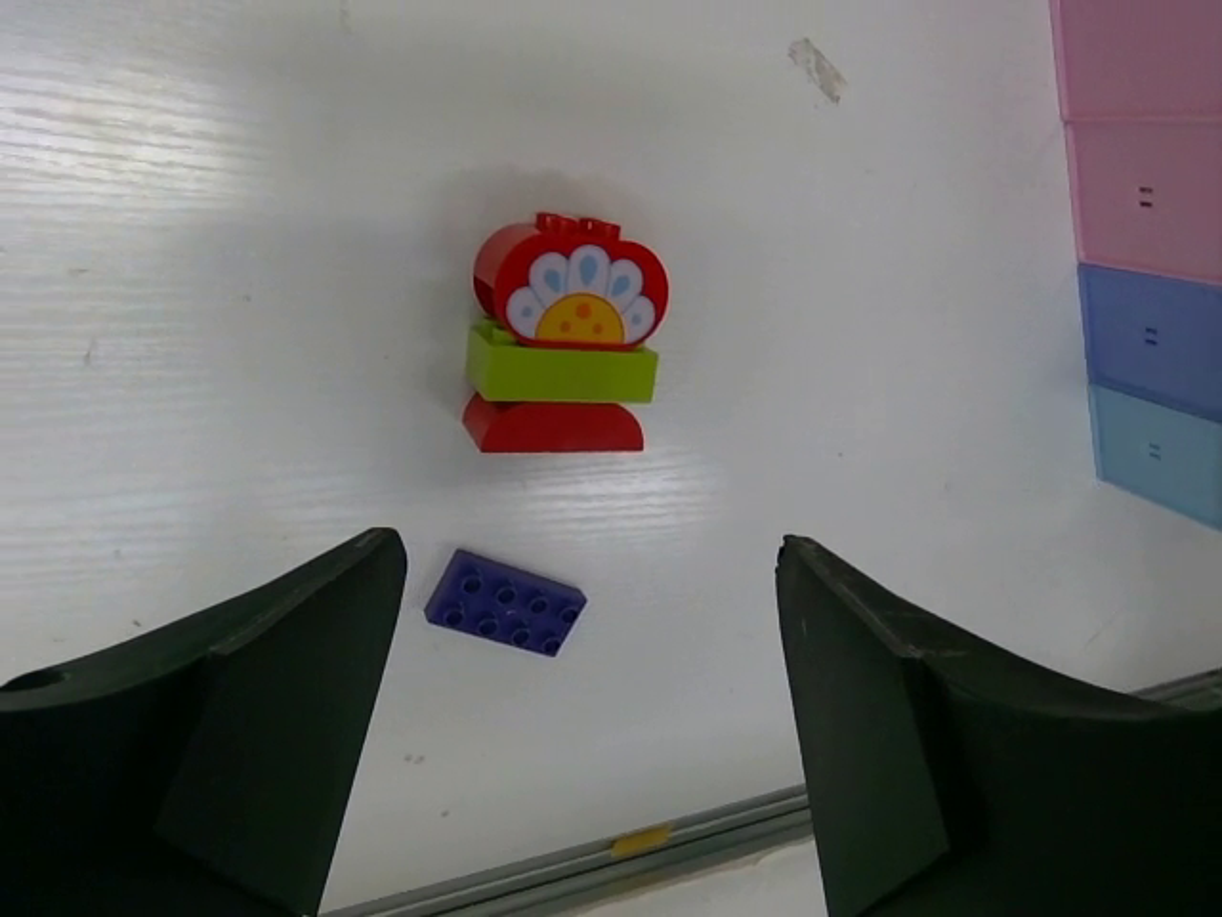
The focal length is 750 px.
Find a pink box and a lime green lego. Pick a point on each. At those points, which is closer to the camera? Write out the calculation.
Pink box: at (1148, 180), depth: about 32.7 cm
Lime green lego: at (506, 371), depth: about 25.4 cm
Depths: 25.4 < 32.7
Closer: lime green lego
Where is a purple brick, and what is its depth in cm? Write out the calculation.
Position in the image: (489, 600)
Edges: (494, 640), (517, 569)
Apparent size = sqrt((517 - 494)^2 + (640 - 569)^2) = 75 px
True size: about 3.2 cm
Depth = focal length * true size / apparent size = 750 * 3.2 / 75 = 32.0 cm
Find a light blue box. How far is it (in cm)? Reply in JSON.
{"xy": [1159, 453], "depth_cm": 40.6}
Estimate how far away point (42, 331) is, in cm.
22.5
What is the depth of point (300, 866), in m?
0.104
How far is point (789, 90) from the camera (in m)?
0.288
